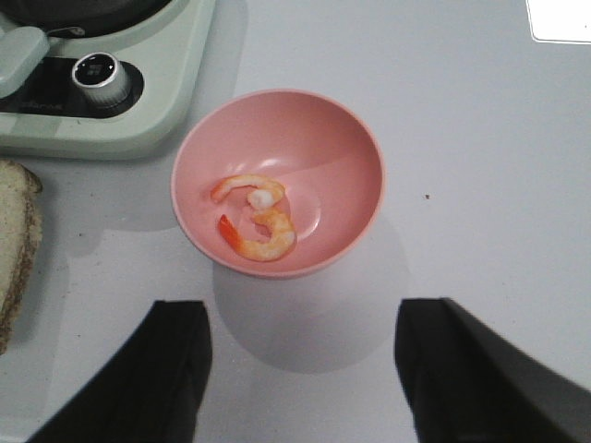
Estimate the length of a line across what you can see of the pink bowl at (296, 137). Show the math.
True span ≈ 13.3 cm
Edge pixels: (172, 183), (383, 183)
Span in the image = 383 − 172 = 211 px
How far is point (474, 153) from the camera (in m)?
0.354
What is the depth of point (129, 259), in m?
0.331
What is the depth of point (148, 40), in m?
0.343
